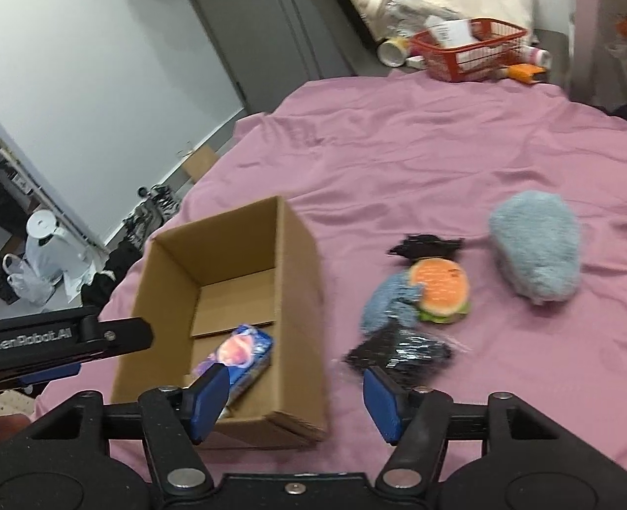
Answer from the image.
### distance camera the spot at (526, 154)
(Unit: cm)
37.7 cm

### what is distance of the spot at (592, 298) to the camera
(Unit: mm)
244 mm

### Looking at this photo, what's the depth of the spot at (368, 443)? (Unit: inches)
9.8 in

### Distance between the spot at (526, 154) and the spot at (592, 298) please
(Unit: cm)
20.4 cm

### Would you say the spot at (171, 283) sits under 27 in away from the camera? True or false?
true

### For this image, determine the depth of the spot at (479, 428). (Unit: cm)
7.9 cm

